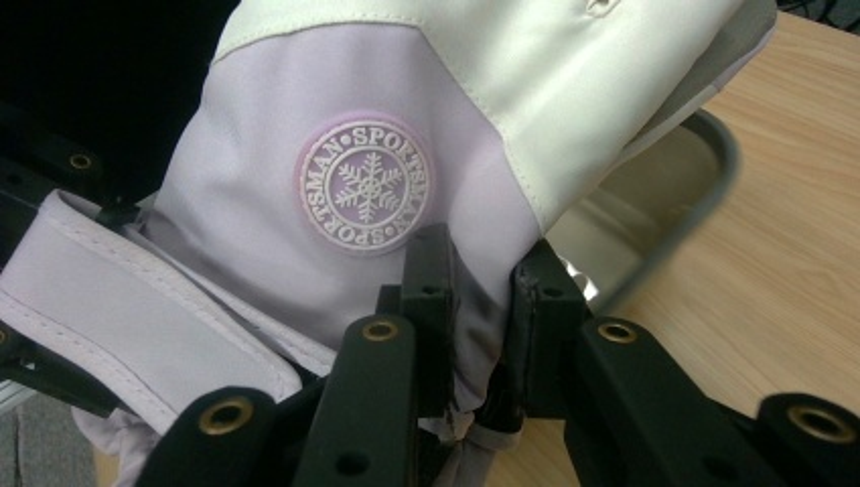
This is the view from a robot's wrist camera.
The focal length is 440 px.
<question>I'm about to grab the round snowflake badge. How wide is it? A rough figure will do. Answer in a sentence.</question>
<answer>I'd say 27 mm.</answer>
